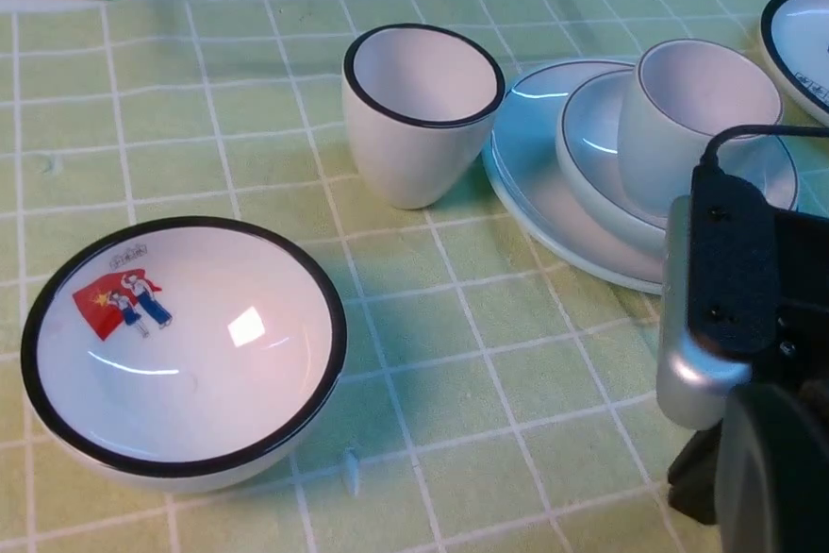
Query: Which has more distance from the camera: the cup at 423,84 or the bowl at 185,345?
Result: Comparing how far the bowl at 185,345 and the cup at 423,84 are from the camera, the farther is the cup.
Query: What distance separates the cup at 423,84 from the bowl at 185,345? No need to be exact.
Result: The vector from the cup at 423,84 to the bowl at 185,345 has a length of 17 centimeters.
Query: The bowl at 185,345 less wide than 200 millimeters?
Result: yes
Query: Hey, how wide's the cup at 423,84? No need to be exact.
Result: Edge to edge, the cup at 423,84 spans 7 centimeters.
